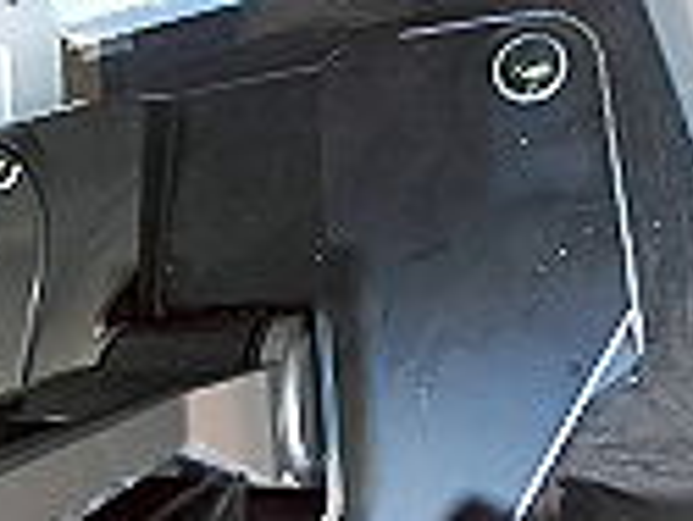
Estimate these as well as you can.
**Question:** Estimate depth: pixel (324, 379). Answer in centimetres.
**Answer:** About 37.1 cm from the camera.

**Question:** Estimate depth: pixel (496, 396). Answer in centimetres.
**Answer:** About 37.7 cm from the camera.

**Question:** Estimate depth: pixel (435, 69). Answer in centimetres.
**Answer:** About 42.0 cm from the camera.

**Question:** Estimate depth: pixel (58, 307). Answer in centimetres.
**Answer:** About 47.9 cm from the camera.

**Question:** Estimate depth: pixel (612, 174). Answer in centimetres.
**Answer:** About 37.8 cm from the camera.

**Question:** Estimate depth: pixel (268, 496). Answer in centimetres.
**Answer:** About 43.3 cm from the camera.

